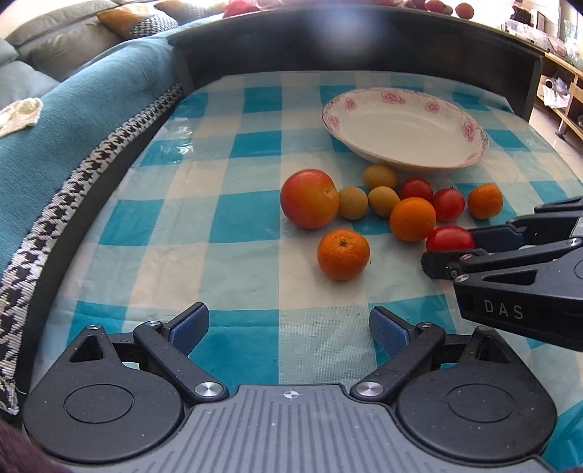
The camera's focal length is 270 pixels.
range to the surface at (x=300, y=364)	0.146 metres
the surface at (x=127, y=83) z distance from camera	0.267 metres
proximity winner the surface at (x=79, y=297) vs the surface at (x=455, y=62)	the surface at (x=79, y=297)
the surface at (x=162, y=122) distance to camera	0.353 metres
